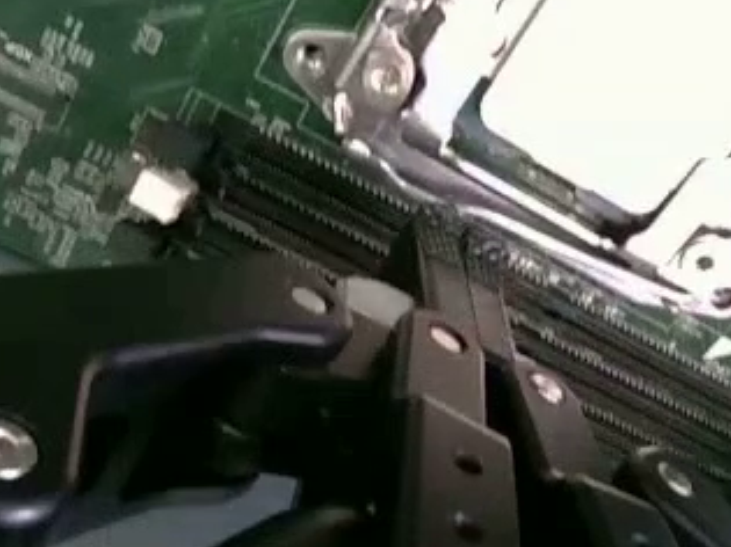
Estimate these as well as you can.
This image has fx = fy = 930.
The distance between the lens and the surface at (539,10) is 151 millimeters.
The camera's distance to the surface at (1,191) comes out to 175 millimeters.
The depth of the surface at (147,249) exceeds that of the surface at (103,476) by 71 millimeters.
Along the camera's viewing axis, the surface at (518,288) is 181 millimeters out.
The surface at (681,28) has a depth from the camera of 152 millimeters.
A straight line from the surface at (103,476) to the surface at (681,28) would be 115 millimeters long.
